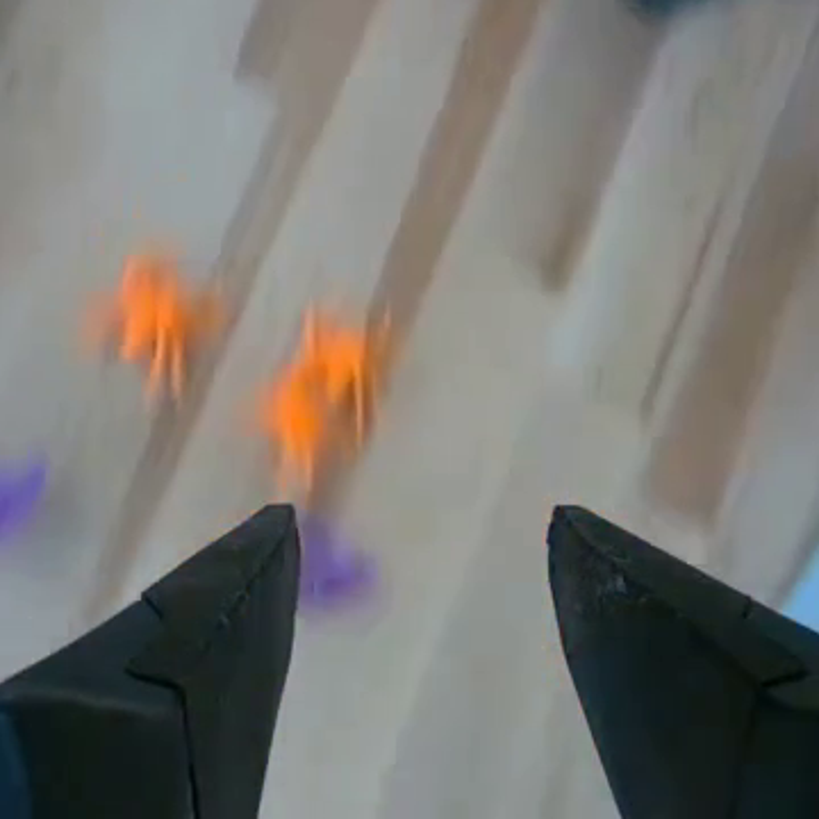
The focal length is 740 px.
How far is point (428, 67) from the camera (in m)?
0.197
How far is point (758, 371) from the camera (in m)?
0.257
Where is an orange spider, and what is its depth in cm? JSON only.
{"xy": [149, 317], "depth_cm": 16.9}
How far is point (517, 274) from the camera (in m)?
0.213
